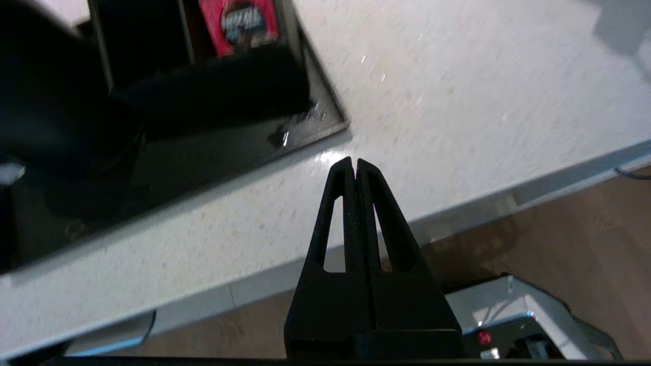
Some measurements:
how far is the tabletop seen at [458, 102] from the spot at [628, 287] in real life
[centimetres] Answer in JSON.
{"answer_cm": 116.0}
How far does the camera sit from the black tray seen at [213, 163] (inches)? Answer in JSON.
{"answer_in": 12.8}
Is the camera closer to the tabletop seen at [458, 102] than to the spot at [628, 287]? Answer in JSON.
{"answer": true}
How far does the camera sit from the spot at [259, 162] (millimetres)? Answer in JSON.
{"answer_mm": 317}
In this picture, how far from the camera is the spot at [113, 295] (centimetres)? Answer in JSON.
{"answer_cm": 31.2}
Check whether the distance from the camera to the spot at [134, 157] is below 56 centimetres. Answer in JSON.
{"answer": true}
